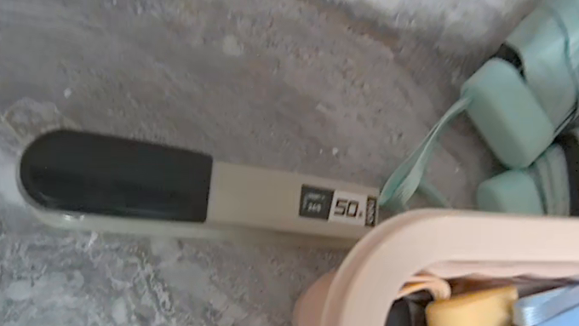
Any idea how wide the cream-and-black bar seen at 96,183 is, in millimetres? I'd estimate 31 mm.
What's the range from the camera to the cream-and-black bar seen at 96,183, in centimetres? 20.1 cm from the camera.
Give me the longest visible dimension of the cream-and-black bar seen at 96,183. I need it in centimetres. Somewhere around 14.1 cm.
